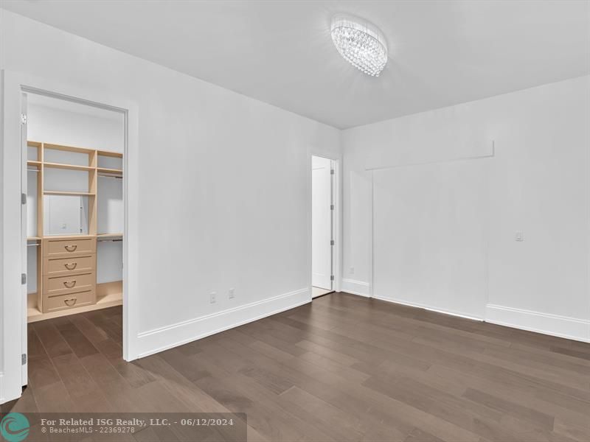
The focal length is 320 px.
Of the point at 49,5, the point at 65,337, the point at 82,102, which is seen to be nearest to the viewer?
the point at 49,5

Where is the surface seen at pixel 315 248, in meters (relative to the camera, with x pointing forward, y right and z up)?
(5.86, 0.38, -0.51)

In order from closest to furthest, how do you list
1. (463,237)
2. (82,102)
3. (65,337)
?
(82,102)
(65,337)
(463,237)

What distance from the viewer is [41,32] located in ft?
7.95

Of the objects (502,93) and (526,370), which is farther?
(502,93)

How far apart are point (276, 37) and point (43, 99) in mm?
3537

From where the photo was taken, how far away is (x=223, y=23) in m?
2.41

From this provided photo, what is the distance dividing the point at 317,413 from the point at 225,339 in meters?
1.56

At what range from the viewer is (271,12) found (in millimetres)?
2264

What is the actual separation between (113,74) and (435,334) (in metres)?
4.19

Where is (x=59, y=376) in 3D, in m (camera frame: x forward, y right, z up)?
(2.62, -1.95, -1.29)

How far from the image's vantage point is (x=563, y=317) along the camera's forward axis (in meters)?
3.44

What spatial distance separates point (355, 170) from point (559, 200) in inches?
106

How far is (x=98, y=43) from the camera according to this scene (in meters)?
2.69

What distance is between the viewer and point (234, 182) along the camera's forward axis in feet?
12.4

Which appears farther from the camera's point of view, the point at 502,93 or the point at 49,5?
the point at 502,93

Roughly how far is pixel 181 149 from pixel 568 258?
431 cm

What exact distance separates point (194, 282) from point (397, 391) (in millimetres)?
2207

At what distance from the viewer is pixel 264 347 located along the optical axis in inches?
127

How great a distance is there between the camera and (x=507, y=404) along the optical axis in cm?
225

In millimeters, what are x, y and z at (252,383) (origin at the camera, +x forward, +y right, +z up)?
(2525, -340, -1302)

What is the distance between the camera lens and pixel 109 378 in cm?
258

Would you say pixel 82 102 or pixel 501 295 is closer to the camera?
pixel 82 102
